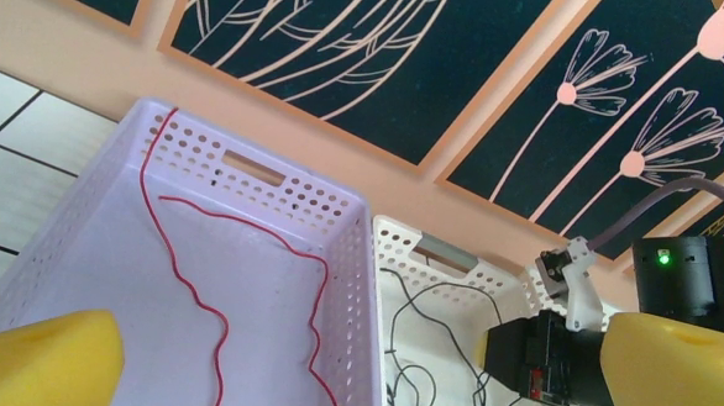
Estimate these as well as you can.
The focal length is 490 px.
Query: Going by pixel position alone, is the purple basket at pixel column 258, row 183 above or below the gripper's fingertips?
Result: above
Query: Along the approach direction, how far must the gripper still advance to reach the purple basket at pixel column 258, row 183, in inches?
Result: 14.9 inches
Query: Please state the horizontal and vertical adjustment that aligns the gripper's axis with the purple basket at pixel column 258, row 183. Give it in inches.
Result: 4.1 inches left, 7.1 inches down
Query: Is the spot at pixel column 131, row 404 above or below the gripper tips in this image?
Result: below
